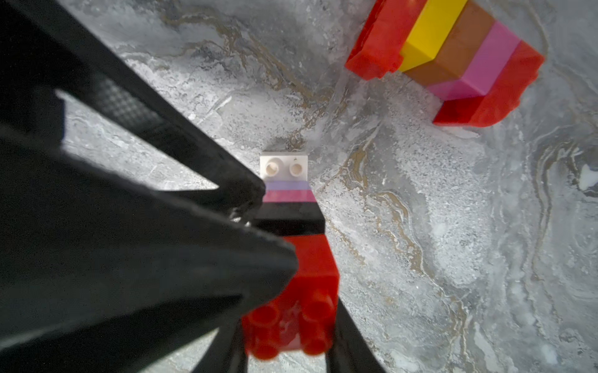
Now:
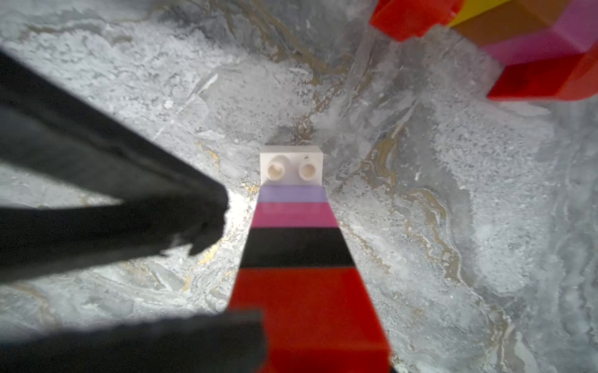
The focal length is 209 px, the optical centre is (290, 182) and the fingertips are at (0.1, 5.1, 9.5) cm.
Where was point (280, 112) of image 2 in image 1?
[278, 127]
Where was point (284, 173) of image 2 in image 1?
[278, 171]
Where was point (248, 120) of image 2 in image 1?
[252, 131]
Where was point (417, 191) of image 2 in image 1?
[384, 193]
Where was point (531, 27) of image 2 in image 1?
[451, 77]
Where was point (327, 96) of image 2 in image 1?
[314, 117]
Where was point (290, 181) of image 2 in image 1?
[283, 177]
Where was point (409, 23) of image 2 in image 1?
[372, 68]
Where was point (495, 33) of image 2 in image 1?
[432, 78]
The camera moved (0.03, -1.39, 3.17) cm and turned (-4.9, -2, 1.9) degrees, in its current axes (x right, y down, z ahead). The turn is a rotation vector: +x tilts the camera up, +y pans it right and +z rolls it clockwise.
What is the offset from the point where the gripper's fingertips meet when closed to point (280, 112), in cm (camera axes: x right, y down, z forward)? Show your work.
Same point in image 1: (278, 127)
Lens distortion: small
Without the rotation = (278, 127) rotated by (4.9, 2, -1.9) degrees = (283, 108)
Shift in y = 108 - 112 = -4 px, too small to triangulate
Depth by eye ≈ 11.6 cm
Right of the camera ≈ -0.5 cm
Down from the camera ≈ -3.6 cm
Offset = (right, down, depth) - fingertips = (-0.5, -3.6, 11.6) - (0.1, 5.1, 9.5) = (-0.6, -8.7, 2.1) cm
Is that point where the fingertips would close? no
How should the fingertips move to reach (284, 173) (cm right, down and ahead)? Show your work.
Same point in image 1: (278, 171)
Lens distortion: small
Without the rotation = (278, 171) rotated by (4.9, 2, -1.9) degrees = (285, 153)
Shift in y = 153 - 173 = -20 px
Pixels from centre = 153 - 182 = -29 px
Depth = (focal length · move down - pixels from centre · move ahead) / shift = (209 · (-1.39) - (-29) · 3.17) / (-20) = (-290.51 - (-91.93)) / (-20) = -198.58 / (-20) = 9.9 cm
Right of the camera = (x - centre x) · depth / focal length = (284 - 290) · 9.9 / 209 = -0.3 cm
Down from the camera = (y - centre y) · depth / focal length = (173 - 182) · 9.9 / 209 = -0.4 cm
Offset = (right, down, depth) - fingertips = (-0.3, -0.4, 9.9) - (0.1, 5.1, 9.5) = (-0.4, -5.5, 0.4) cm
Is that point where the fingertips would close? no
